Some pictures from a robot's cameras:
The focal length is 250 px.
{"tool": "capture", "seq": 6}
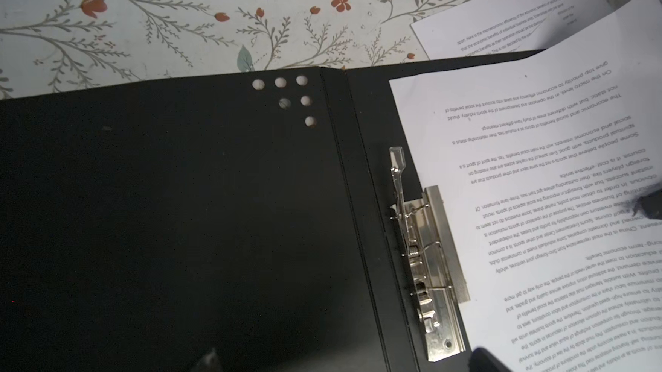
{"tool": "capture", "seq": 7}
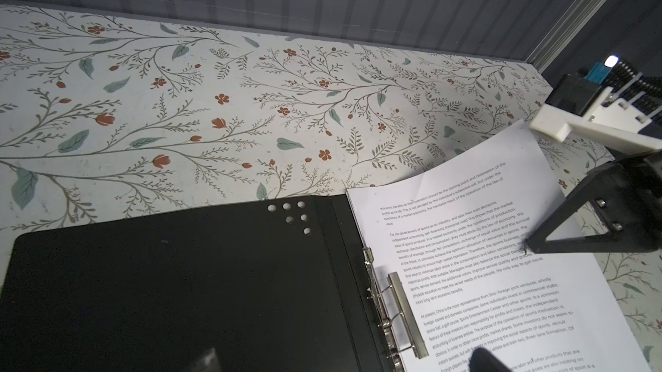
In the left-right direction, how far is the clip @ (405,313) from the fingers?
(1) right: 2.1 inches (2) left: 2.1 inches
1
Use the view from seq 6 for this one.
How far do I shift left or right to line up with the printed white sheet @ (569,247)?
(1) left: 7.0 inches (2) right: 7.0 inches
2
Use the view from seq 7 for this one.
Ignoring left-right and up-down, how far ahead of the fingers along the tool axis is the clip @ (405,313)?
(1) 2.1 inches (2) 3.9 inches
2
